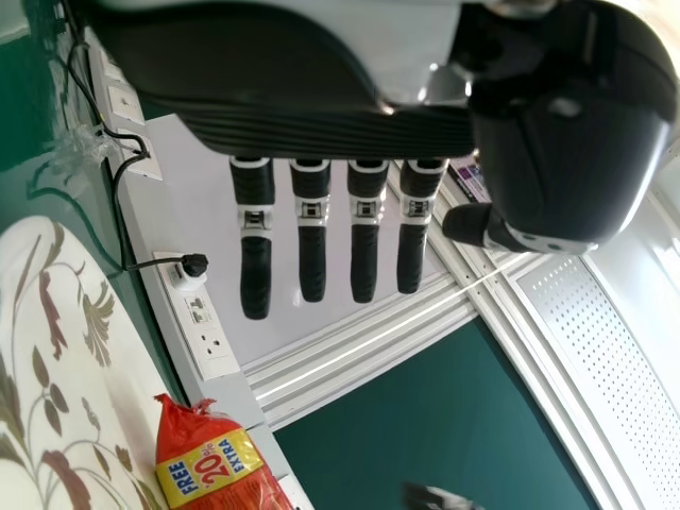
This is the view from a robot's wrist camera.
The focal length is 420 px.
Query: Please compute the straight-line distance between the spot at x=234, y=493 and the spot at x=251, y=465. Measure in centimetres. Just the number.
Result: 2.0
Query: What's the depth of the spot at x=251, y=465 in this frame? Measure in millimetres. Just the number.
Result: 200
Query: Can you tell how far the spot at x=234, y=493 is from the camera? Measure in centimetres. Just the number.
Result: 18.3
